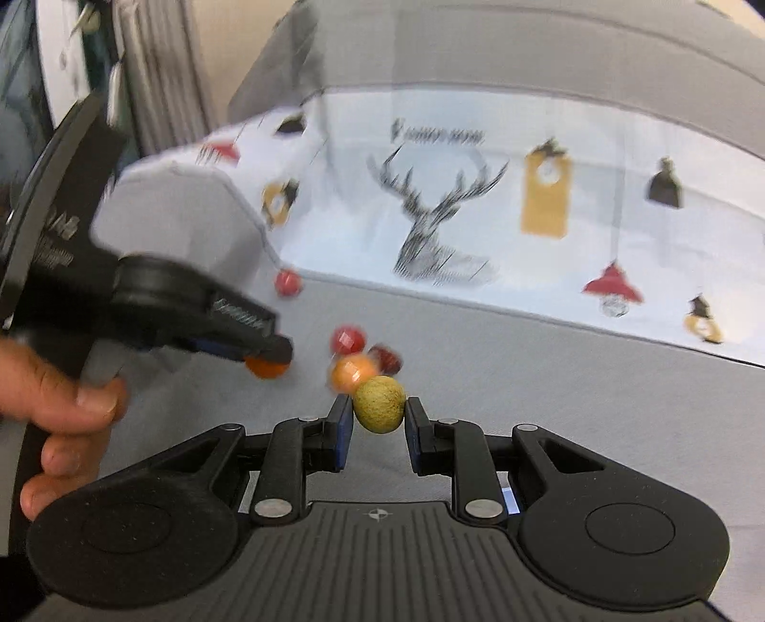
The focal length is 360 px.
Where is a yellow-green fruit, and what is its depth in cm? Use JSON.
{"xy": [378, 400], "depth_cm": 14.6}
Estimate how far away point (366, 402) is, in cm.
14.7
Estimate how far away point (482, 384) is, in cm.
31.0
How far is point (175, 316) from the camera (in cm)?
11.9
